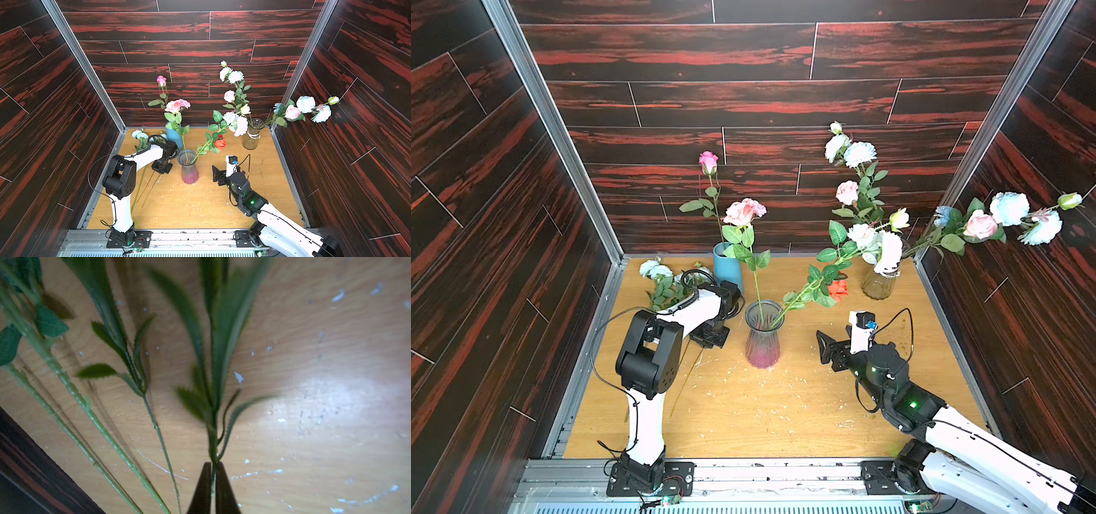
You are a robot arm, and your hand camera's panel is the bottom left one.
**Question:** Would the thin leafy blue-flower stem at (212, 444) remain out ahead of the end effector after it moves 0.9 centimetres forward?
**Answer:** Yep.

